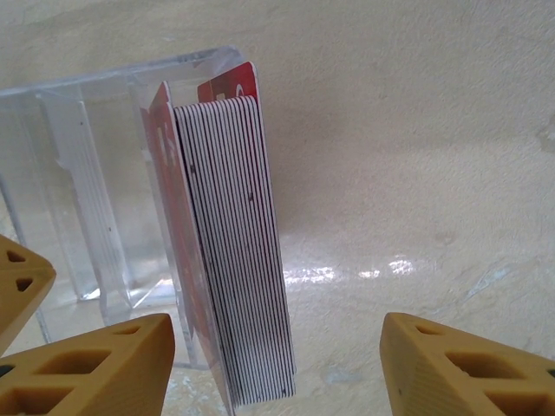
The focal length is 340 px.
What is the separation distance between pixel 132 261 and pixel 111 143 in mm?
61

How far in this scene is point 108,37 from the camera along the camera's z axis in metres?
0.147

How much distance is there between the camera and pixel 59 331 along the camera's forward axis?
7.62 inches

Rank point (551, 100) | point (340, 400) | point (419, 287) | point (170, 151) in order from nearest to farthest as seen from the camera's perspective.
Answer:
point (170, 151)
point (551, 100)
point (419, 287)
point (340, 400)

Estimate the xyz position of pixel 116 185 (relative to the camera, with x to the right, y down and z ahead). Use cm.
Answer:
(-7.7, -1.0, 16.6)

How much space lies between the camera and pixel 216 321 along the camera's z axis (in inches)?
3.52

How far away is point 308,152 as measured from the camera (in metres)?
0.155

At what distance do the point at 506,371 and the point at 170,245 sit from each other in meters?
0.145

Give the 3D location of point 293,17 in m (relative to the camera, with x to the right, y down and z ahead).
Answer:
(0.007, -0.078, 0.140)

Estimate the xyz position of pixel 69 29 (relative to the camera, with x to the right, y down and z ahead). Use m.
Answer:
(-0.089, -0.077, 0.147)

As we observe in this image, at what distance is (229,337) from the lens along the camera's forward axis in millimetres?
91

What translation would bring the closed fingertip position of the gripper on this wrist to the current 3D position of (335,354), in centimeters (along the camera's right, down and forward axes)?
(3.2, 4.7, 9.1)

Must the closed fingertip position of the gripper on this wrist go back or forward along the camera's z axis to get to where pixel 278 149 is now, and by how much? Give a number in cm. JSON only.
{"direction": "forward", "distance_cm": 6.2}

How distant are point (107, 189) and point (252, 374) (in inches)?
4.68

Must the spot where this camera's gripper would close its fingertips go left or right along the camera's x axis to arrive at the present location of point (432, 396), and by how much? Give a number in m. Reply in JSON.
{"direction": "right", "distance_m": 0.030}

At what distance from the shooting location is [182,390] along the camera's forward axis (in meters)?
0.199

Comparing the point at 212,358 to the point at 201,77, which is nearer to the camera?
the point at 212,358

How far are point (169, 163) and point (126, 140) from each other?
8.1 cm

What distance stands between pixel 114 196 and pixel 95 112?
0.132ft

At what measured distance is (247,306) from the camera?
0.088 m

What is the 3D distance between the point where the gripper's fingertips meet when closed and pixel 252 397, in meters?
0.022

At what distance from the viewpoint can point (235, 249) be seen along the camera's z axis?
84 mm

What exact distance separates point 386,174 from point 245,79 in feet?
0.314

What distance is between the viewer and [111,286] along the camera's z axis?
0.599 ft

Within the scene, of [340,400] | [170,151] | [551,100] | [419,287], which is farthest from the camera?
[340,400]

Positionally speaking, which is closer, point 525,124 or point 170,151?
point 170,151

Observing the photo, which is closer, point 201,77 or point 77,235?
point 201,77
